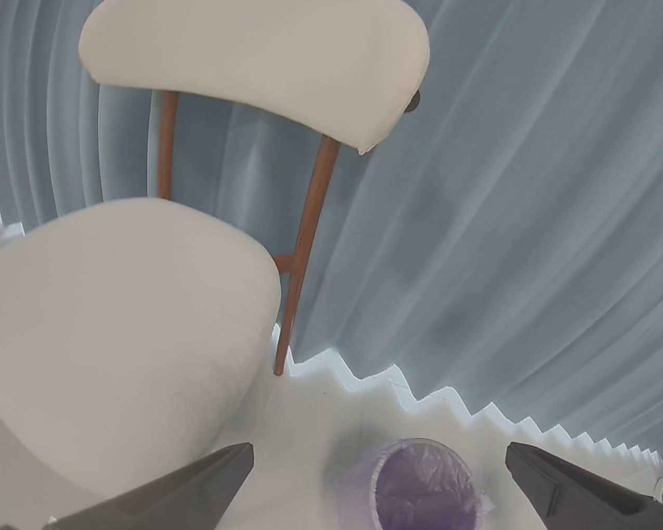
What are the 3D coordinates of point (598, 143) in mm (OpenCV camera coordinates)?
(461, -248, 333)

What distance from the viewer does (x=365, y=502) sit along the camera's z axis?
339 millimetres

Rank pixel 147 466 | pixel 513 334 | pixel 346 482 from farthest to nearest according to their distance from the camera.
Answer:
1. pixel 513 334
2. pixel 346 482
3. pixel 147 466

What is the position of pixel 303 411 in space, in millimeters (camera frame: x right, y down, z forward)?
(-91, 408, 694)

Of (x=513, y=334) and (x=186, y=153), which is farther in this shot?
(x=513, y=334)

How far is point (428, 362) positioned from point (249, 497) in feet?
1.974

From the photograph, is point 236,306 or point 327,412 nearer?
point 236,306

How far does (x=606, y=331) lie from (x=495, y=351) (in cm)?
34.2

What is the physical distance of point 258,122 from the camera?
477mm

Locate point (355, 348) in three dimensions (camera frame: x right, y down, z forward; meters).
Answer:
(0.069, 0.246, 0.770)

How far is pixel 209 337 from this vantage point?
285mm

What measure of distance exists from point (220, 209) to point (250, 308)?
38.4cm

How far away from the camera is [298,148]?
0.503 m

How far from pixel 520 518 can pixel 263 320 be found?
0.967 metres

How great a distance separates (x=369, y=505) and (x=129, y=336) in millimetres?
422

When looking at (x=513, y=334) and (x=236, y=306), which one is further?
(x=513, y=334)

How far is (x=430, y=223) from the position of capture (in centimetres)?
52.0

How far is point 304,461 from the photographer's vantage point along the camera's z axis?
0.573 meters

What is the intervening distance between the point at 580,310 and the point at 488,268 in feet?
0.875

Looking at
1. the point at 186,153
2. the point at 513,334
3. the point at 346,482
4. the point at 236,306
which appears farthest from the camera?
the point at 513,334

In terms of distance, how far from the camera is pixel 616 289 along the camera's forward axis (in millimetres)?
409

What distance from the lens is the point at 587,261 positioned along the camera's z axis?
0.477 m

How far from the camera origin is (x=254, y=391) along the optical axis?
0.712 metres
